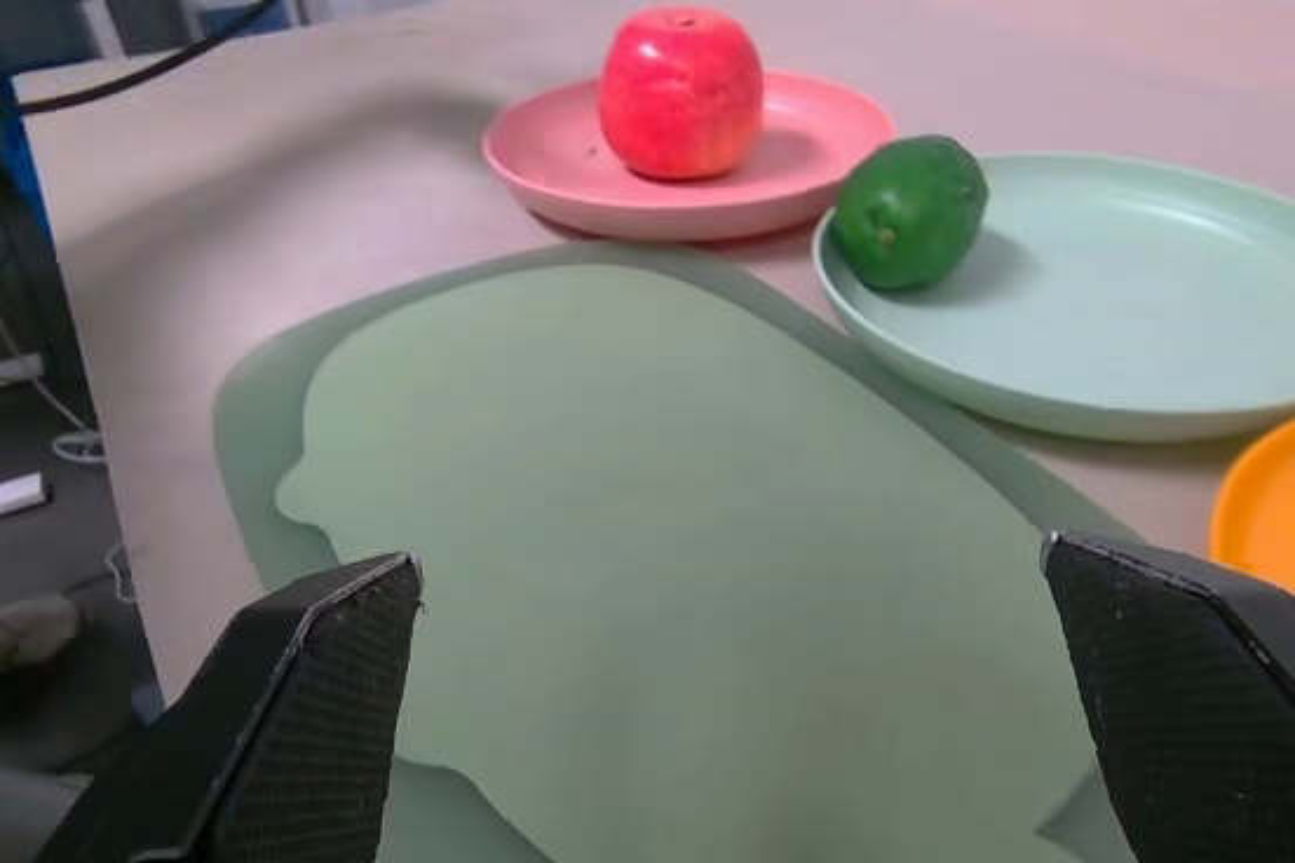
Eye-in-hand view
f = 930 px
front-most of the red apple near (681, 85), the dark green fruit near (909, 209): the dark green fruit
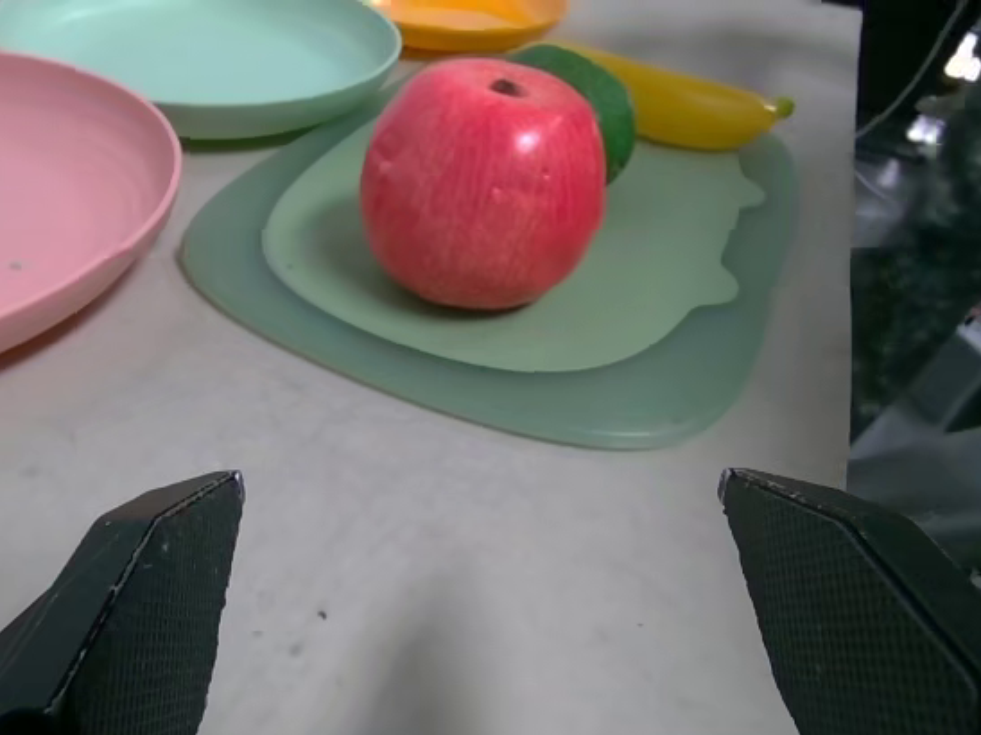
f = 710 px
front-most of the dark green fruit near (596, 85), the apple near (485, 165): the apple
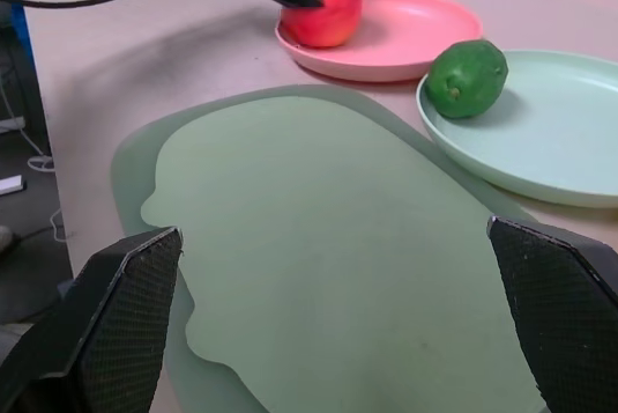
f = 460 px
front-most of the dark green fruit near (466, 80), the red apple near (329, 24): the dark green fruit
